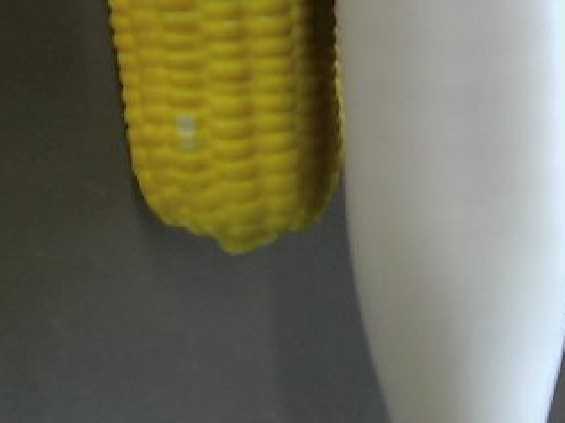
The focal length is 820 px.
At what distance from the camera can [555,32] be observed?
0.344 ft

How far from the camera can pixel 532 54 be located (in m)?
0.103

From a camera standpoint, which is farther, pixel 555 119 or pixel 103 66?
pixel 103 66

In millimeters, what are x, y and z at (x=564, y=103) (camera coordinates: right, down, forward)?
(38, -14, 107)

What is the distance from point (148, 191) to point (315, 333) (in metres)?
0.083

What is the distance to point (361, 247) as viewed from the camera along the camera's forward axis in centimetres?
11.6

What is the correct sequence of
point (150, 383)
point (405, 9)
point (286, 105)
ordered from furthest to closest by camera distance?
point (150, 383) > point (286, 105) > point (405, 9)

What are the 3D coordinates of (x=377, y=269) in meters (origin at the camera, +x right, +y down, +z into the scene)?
(0.013, 0.008, 0.114)

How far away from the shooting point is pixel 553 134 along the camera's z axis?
106mm

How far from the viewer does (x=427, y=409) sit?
0.113m

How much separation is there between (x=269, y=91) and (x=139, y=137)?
0.101 ft

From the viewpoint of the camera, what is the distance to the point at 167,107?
169 mm

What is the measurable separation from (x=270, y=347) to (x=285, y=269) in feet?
0.085

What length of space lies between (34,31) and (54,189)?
0.043m

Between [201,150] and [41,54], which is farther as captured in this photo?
[41,54]

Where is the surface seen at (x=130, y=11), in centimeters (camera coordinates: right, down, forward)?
(-3.0, -4.0, 16.7)

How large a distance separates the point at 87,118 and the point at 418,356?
5.49 inches

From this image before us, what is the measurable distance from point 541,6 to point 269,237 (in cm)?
9.8

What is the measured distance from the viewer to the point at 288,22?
0.539 feet

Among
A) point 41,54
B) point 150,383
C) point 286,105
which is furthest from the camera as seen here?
point 150,383

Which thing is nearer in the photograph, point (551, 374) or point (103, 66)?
point (551, 374)

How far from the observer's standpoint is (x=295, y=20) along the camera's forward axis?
165mm

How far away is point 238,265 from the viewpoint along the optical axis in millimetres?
239
